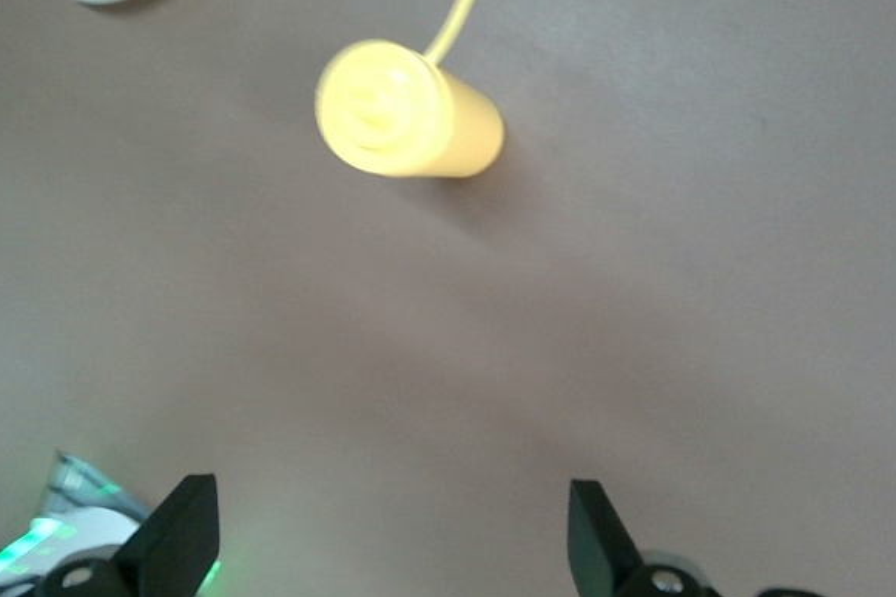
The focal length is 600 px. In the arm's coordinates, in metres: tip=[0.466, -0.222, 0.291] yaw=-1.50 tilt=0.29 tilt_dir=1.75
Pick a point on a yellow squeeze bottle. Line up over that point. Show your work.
Yellow squeeze bottle: pixel (404, 113)
Going straight down, the gripper lands at: (533, 297)
Gap right in the image ≈ -0.039 m
Gap up in the image ≈ 0.116 m
Image right, in the arm's axes = (cos(yaw), sin(yaw)) = (cos(-1.50), sin(-1.50)) = (0.071, -0.997)
Image up, in the arm's axes = (-sin(yaw), cos(yaw)) = (0.997, 0.071)
Move = gap right · image right + gap up · image up = -0.039 · (0.071, -0.997) + 0.116 · (0.997, 0.071) = (0.113, 0.047) m
Goal = tip + move = (0.466, -0.222) + (0.113, 0.047) = (0.579, -0.175) m
Distance to move = √(0.113² + 0.047²) = 0.122 m
Lined up before moving (within 0.02 m)? 0.122 ≥ 0.02, so no
